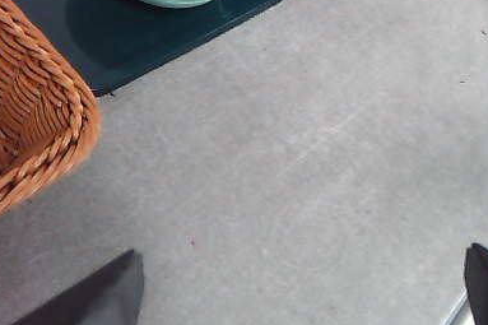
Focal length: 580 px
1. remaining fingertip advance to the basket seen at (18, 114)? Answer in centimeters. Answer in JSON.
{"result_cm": 19.4}
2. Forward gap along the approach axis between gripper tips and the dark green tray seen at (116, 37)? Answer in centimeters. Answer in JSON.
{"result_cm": 28.5}
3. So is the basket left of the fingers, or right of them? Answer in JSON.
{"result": "left"}
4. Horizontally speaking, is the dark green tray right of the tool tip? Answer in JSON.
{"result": false}
